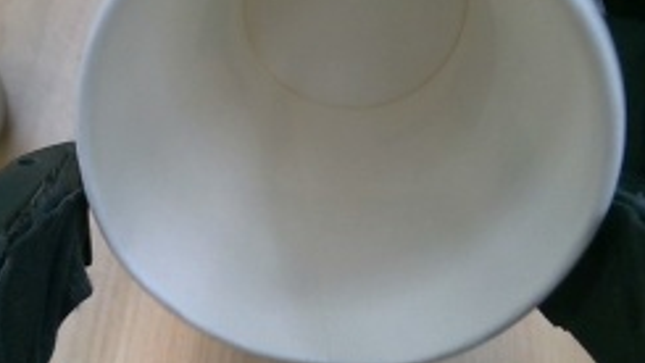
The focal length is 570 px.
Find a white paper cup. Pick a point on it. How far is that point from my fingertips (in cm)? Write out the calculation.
Where the fingertips would meet: pixel (293, 206), depth ≈ 11.4 cm
White paper cup: pixel (351, 117), depth ≈ 12.8 cm
Forward = object depth − fingertip depth = 12.8 − 11.4 = 1.4 cm
Right of the fingertips ≈ 1.4 cm
Down from the fingertips ≈ -1.9 cm
Total distance = √(forward² + right² + down²) = √(1.4² + 1.4² + (-1.9)²) = 2.7 cm
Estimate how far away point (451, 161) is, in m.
0.101
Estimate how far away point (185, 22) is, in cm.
9.1
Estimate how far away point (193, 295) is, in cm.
9.0
